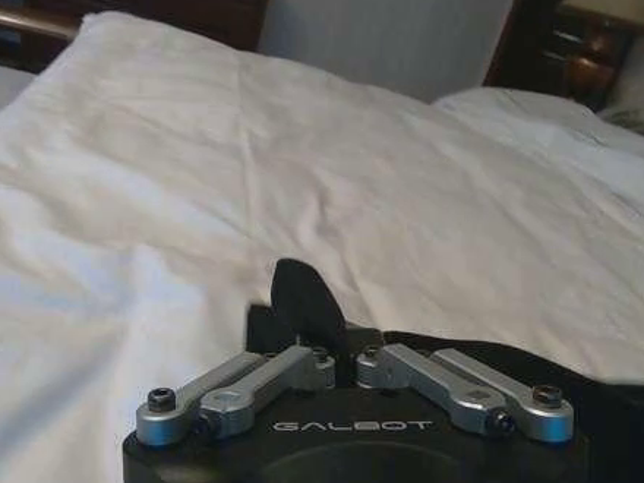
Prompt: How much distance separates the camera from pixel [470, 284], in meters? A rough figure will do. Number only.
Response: 0.58

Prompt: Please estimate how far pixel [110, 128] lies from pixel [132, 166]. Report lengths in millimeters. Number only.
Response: 134

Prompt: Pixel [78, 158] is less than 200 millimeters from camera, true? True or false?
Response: false

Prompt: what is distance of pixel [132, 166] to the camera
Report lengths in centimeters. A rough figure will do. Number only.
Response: 55

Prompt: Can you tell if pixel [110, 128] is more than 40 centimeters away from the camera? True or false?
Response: true

